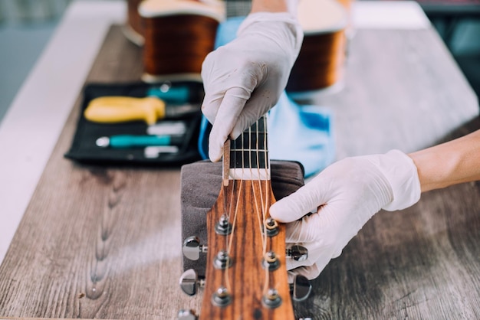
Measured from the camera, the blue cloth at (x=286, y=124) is 94.6 centimeters away.
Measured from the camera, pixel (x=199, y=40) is 112.7 centimeters away.
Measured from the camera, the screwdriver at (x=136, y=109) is 100.8 centimeters away.
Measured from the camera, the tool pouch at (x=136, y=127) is 100.2 centimeters away.
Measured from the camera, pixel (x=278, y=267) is 68.7 centimeters away.
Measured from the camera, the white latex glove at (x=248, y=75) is 83.1 centimeters away.
